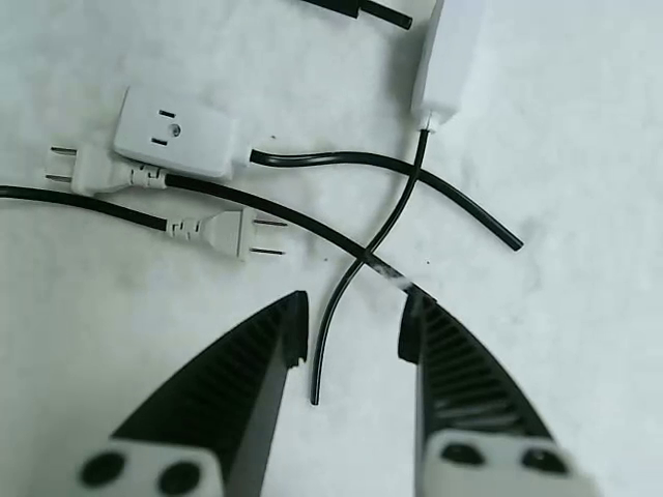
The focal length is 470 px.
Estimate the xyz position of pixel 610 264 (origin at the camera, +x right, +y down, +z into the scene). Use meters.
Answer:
(0.121, 0.007, 0.211)

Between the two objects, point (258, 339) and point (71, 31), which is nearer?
point (258, 339)

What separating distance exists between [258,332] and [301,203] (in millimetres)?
104

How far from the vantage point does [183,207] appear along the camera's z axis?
0.694ft

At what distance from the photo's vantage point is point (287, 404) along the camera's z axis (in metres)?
0.209

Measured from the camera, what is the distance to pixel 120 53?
0.700ft

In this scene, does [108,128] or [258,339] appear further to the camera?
[108,128]

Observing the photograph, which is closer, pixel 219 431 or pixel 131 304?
pixel 219 431

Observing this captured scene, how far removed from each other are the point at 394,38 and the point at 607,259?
0.139 meters

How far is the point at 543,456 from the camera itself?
0.077 meters

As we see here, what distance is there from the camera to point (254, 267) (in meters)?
0.211

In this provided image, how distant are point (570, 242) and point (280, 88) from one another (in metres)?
0.148

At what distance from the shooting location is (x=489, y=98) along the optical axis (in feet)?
0.697

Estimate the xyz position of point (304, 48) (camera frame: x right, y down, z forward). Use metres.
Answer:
(-0.017, -0.092, 0.213)

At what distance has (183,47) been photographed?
0.700ft

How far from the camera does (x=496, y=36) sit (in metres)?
0.213

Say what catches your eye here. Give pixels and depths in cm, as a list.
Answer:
- thin black lead [324, 316]: 20.7 cm
- white adapter block [451, 56]: 18.4 cm

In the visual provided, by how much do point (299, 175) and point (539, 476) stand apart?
0.163m
